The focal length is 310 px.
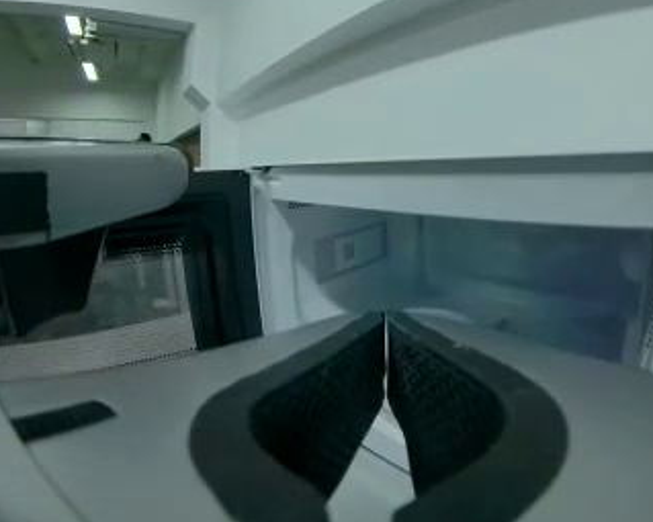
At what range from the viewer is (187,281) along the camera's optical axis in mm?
272

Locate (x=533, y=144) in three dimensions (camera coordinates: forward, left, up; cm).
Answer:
(56.0, -46.3, 24.3)

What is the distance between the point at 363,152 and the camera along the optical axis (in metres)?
1.047

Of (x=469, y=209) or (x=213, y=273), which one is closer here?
(x=469, y=209)

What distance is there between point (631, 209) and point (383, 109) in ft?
3.158

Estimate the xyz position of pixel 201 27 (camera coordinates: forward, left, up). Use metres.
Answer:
(1.809, 1.000, 1.606)

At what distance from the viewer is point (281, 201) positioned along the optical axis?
0.275m

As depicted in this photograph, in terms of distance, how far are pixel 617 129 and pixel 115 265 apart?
789mm

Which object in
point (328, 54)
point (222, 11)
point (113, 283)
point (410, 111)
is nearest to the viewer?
point (113, 283)

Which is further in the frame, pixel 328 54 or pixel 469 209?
pixel 328 54

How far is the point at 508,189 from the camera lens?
11.7 centimetres

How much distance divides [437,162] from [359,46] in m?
1.068

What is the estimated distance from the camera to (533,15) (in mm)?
447

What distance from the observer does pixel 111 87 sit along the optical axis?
4226 millimetres

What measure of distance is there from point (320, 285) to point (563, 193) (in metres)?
0.290

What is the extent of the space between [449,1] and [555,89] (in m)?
0.397

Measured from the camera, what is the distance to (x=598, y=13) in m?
0.335

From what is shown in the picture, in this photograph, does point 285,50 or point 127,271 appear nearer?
point 127,271

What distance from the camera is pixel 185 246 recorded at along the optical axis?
0.260 metres

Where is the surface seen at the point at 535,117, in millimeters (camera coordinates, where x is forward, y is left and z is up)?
(536, -465, 300)

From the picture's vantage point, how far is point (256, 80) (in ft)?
4.761

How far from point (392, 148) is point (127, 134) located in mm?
5418

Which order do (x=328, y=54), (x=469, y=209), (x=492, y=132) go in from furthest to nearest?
1. (x=328, y=54)
2. (x=492, y=132)
3. (x=469, y=209)
